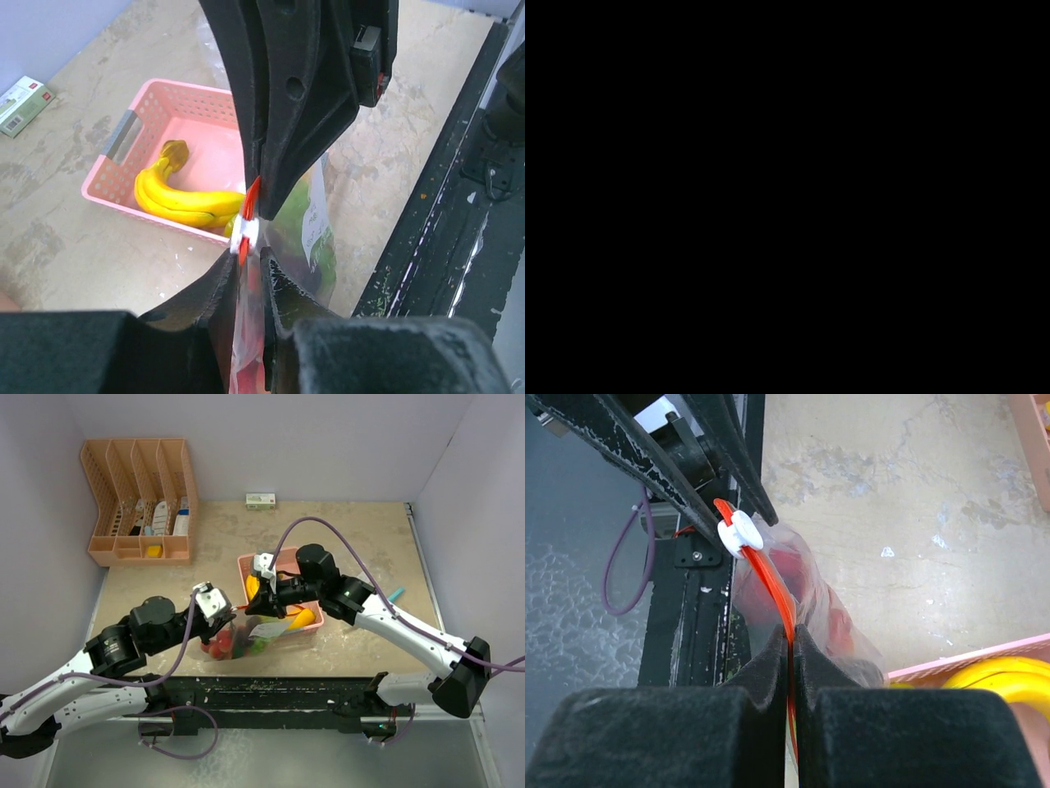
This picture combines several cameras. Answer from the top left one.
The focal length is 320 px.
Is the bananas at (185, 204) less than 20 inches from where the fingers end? yes
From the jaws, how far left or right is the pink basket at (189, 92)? 4.1 inches left
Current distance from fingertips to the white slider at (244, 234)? 0.4 inches
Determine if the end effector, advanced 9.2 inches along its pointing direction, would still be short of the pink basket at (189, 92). yes
